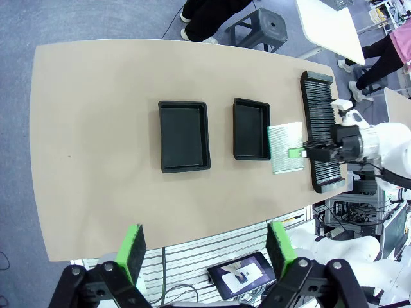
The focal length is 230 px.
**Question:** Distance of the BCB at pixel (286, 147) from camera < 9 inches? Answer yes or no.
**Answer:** No

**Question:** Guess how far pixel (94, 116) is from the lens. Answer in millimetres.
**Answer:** About 545 millimetres.

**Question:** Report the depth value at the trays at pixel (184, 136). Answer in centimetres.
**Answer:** Looks like 64.3 centimetres.

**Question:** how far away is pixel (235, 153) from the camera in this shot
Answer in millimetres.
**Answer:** Pixel (235, 153) sits about 675 millimetres away.

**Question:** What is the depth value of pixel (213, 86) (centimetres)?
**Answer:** Looks like 68.6 centimetres.

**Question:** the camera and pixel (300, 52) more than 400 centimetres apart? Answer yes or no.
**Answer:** No

